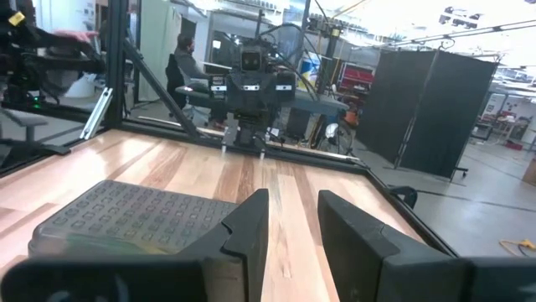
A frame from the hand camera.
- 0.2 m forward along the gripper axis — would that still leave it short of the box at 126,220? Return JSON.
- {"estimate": false}
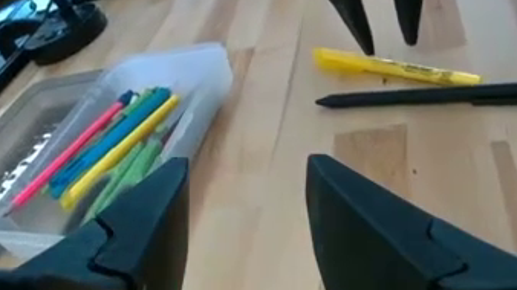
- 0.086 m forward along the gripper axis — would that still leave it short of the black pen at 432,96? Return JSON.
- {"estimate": true}
